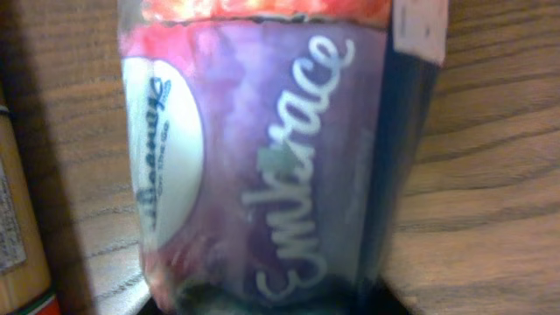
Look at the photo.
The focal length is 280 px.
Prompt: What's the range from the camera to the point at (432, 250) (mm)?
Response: 118 mm

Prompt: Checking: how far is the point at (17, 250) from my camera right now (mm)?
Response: 105 mm

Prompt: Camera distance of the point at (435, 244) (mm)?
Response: 117 mm

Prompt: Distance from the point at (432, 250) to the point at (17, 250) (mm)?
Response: 162 mm

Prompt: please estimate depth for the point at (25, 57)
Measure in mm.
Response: 114 mm

